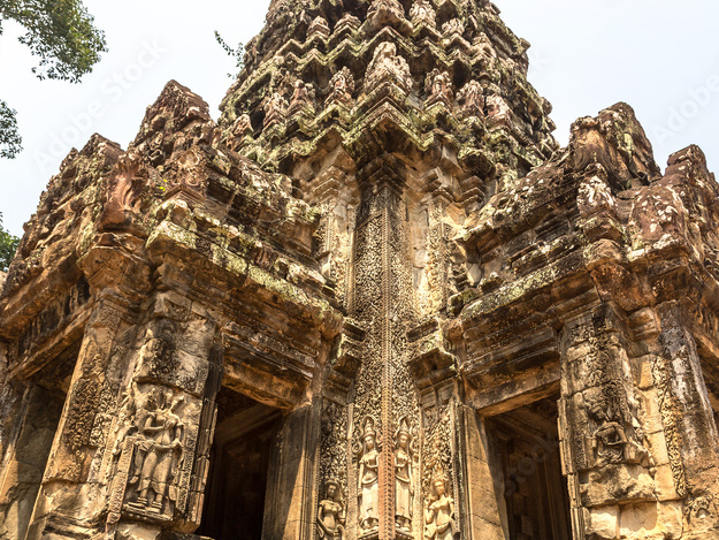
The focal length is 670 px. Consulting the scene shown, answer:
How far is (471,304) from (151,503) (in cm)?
438

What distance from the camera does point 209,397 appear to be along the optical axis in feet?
23.9

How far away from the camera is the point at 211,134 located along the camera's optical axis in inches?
360

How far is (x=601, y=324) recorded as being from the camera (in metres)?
7.02

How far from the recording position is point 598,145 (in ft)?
27.2

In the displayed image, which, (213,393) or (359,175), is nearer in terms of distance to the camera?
(213,393)

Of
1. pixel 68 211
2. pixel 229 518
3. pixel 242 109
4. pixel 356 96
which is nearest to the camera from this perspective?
pixel 68 211

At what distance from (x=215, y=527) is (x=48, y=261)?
485 cm

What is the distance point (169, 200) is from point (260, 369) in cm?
221

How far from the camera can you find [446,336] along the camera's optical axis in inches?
335

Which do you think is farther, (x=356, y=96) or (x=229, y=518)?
(x=356, y=96)

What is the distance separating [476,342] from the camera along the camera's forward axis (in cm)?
821

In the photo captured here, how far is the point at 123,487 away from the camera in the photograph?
6.20 m

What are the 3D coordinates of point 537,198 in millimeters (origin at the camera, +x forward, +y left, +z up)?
(8706, -2336, 931)

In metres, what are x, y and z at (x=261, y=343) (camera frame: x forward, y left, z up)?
(8.09, 1.16, -0.88)

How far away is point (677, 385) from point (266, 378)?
4620mm

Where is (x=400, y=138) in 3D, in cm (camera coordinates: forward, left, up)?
(1045, -65, 202)

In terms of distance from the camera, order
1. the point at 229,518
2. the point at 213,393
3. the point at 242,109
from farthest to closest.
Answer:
the point at 242,109 → the point at 229,518 → the point at 213,393

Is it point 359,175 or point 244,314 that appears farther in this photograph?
point 359,175

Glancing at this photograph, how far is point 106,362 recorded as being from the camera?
7110mm

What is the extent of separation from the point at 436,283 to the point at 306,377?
92.6 inches

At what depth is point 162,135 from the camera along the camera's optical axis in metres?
9.51

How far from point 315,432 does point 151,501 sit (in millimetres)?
2297
